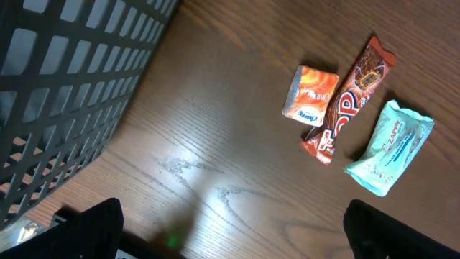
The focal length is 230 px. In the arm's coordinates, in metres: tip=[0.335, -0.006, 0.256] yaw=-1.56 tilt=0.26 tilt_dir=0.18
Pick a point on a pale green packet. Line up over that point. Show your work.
Pale green packet: at (403, 128)
Where the gripper would land: (239, 116)
Offset right in the picture ≈ 0.219 m
Offset up in the picture ≈ -0.006 m
Picture right, in the arm's axes = (cos(yaw), sin(yaw)) = (cos(-1.56), sin(-1.56)) = (0.011, -1.000)
Picture up, in the arm's axes = (-sin(yaw), cos(yaw)) = (1.000, 0.011)
Move = offset right × picture right + offset up × picture up = 0.219 × (0.011, -1.000) + (-0.006) × (1.000, 0.011) = (-0.004, -0.219) m
Goal = tip + move = (0.335, -0.006) + (-0.004, -0.219) = (0.331, -0.225) m
Length of the move = √((-0.004)² + (-0.219)²) = 0.219 m
Lined up before moving (within 0.02 m)? 0.219 ≥ 0.02, so no
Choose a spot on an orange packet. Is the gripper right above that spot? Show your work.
Orange packet: at (313, 83)
Where the gripper would land: (239, 116)
Offset right in the picture ≈ 0.099 m
Offset up in the picture ≈ 0.050 m
Picture right, in the arm's axes = (cos(yaw), sin(yaw)) = (cos(-1.56), sin(-1.56)) = (0.011, -1.000)
Picture up, in the arm's axes = (-sin(yaw), cos(yaw)) = (1.000, 0.011)
Move = offset right × picture right + offset up × picture up = 0.099 × (0.011, -1.000) + 0.050 × (1.000, 0.011) = (0.051, -0.098) m
Goal = tip + move = (0.335, -0.006) + (0.051, -0.098) = (0.386, -0.104) m
Length of the move = √(0.051² + (-0.098)²) = 0.110 m
Lined up (within 0.02 m)? 0.110 ≥ 0.02, so no
